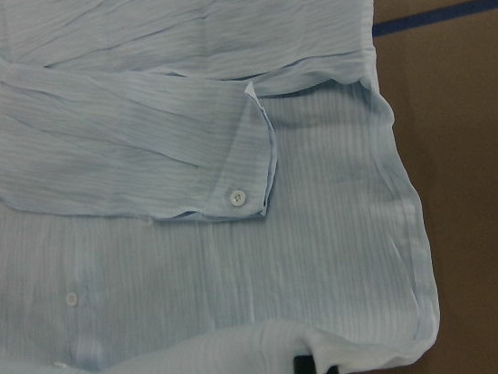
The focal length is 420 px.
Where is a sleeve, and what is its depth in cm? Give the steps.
Pixel: (88, 143)
Opposite edges: (119, 215), (136, 71)
Span in pixels = √((136 - 119)² + (215 - 71)²) = 145 px
True span ≈ 12.4 cm
Depth = focal length × true span / span in pixels = 420 × 12.4 / 145 = 35.9 cm
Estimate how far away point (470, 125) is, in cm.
28.8
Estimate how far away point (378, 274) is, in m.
0.293
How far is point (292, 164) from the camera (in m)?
0.318
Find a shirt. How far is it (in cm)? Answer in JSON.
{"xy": [204, 206], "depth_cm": 33.1}
